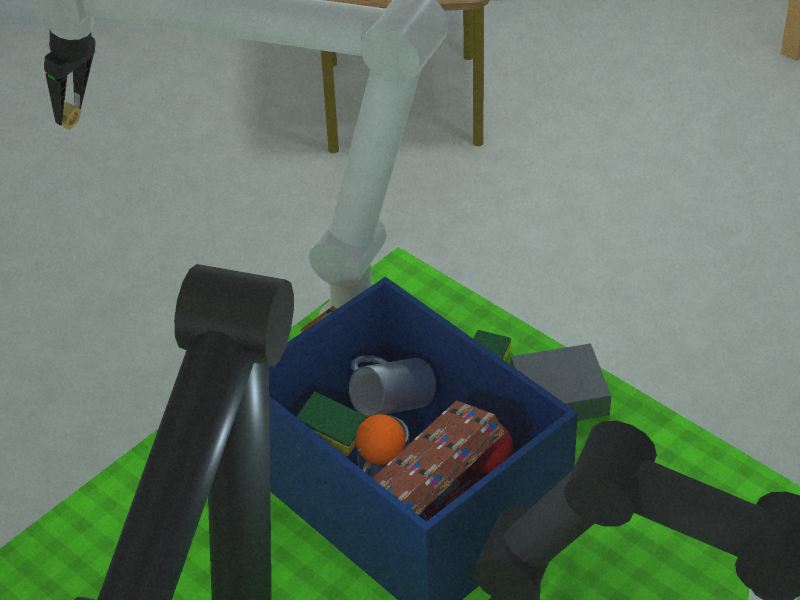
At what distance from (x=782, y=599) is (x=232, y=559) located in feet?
2.228

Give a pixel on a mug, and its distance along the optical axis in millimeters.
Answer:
(390, 385), 2542 millimeters

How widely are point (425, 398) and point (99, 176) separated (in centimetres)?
206.3

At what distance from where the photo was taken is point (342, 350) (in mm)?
2642

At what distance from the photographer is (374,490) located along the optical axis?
7.682 feet

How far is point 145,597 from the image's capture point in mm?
1872

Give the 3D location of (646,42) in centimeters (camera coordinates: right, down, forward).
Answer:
(69.0, -72.1, 478.6)

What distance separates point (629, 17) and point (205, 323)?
124.73 inches

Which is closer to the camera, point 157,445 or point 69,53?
point 157,445

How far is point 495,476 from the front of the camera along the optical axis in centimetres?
234.8

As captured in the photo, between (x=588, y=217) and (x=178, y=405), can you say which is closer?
(x=178, y=405)

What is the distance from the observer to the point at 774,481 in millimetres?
2609

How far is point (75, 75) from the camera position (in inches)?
109.48

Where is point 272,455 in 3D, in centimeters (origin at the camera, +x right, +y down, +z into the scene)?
(-19.0, 23.2, 254.6)

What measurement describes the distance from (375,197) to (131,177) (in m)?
1.954

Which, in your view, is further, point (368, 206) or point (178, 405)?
point (368, 206)

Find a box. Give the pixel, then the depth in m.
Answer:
(569,378), 2.713 m

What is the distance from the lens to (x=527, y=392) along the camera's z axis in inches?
97.71

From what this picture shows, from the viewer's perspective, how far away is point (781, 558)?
79.11 inches
